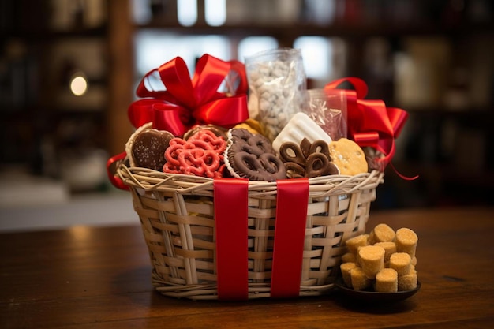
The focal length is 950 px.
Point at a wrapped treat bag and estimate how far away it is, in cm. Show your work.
Pixel: (275, 87)
Endpoints: (271, 140), (278, 49)
Size in the image = √((278 - 271)² + (140 - 49)²) = 91 px
True size ≈ 12.1 cm
Depth = focal length · true size / size in the image = 950 · 12.1 / 91 = 126.3 cm
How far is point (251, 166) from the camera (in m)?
1.126
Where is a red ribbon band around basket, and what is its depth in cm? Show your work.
Pixel: (232, 237)
Endpoints: (230, 178), (232, 298)
Size in the image = √((232 - 230)² + (298 - 178)²) = 120 px
True size ≈ 13.9 cm
Depth = focal length · true size / size in the image = 950 · 13.9 / 120 = 110.0 cm
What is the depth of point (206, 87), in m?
1.244
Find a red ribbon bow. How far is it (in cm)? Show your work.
Pixel: (192, 95)
Endpoints: (129, 108), (246, 86)
Size in the image = √((246 - 129)² + (108 - 86)²) = 119 px
True size ≈ 15.5 cm
Depth = focal length · true size / size in the image = 950 · 15.5 / 119 = 123.7 cm
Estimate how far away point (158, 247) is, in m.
1.154
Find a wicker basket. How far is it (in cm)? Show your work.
Pixel: (194, 229)
Endpoints: (144, 231), (364, 226)
Size in the image = √((364 - 144)² + (231 - 226)²) = 220 px
True size ≈ 26.2 cm
Depth = focal length · true size / size in the image = 950 · 26.2 / 220 = 113.1 cm
